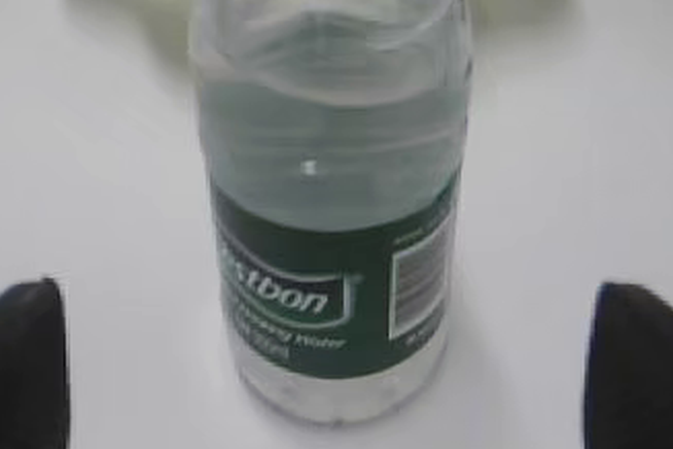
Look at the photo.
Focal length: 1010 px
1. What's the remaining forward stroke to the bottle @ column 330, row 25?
73 millimeters more.
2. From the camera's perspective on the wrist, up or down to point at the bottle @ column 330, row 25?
Shift up, then it points at the bottle @ column 330, row 25.
